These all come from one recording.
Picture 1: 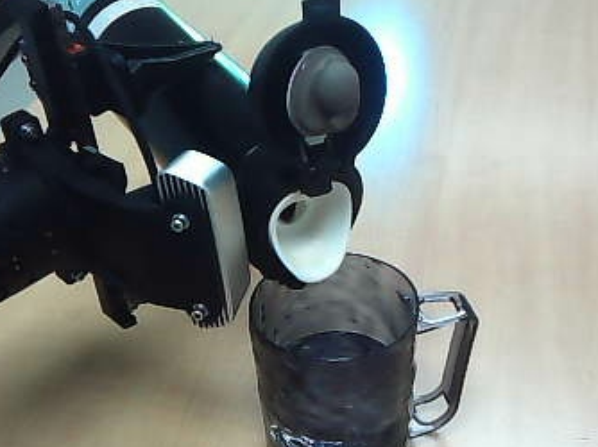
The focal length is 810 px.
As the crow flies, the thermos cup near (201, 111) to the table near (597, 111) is 0.452 meters.
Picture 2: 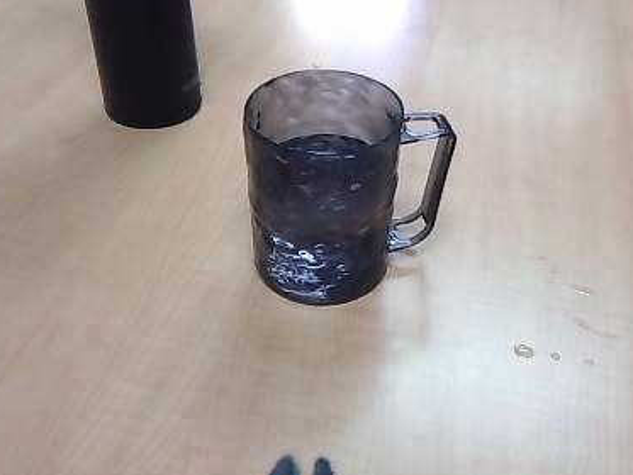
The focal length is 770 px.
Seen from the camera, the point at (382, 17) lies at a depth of 0.656 meters.
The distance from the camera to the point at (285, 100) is 0.391 meters.
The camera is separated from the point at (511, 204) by 0.462 meters.
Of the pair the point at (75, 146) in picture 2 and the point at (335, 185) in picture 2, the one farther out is the point at (75, 146) in picture 2.
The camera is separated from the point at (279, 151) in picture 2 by 0.343 meters.
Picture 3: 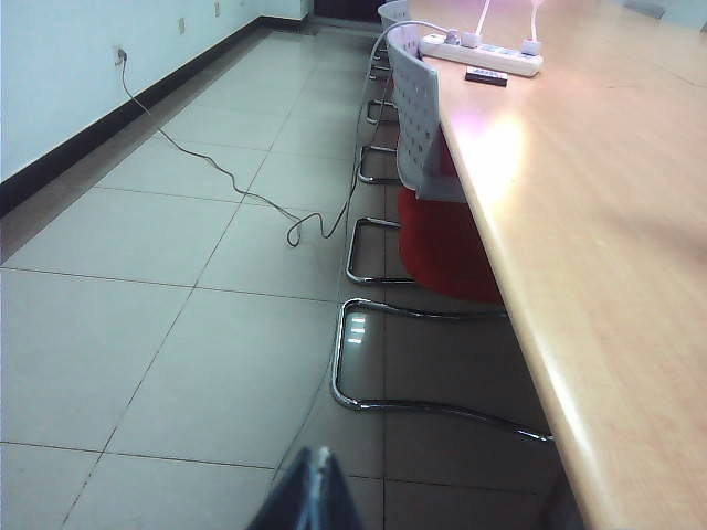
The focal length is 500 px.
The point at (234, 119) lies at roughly 2.947 meters from the camera.
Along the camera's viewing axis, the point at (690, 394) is 0.306 meters out.
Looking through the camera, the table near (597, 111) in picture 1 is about 0.698 meters away.
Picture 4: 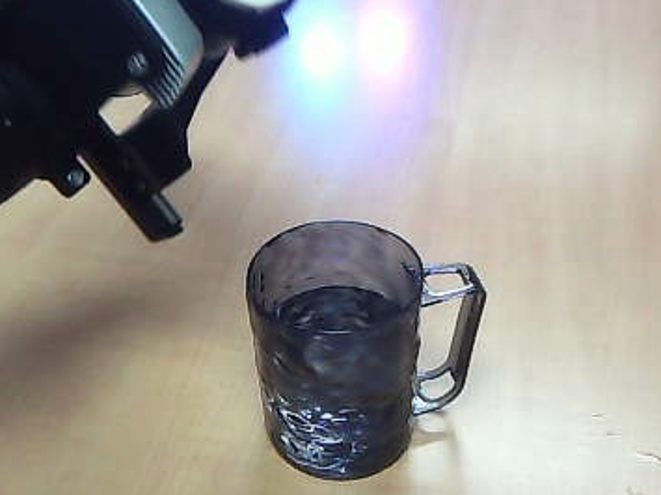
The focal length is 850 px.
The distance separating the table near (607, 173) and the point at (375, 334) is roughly 0.305 meters.
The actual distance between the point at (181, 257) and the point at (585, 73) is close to 0.372 meters.
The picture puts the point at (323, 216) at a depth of 0.566 meters.
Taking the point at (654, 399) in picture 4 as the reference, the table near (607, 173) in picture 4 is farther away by 0.155 meters.
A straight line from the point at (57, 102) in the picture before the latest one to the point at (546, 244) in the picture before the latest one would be 2.314 meters long.
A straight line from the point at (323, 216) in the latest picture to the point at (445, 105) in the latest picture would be 0.170 meters long.
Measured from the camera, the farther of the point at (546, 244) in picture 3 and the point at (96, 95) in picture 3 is the point at (96, 95) in picture 3.
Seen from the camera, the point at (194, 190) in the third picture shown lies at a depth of 2.161 meters.
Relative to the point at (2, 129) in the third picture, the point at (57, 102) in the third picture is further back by 0.297 meters.
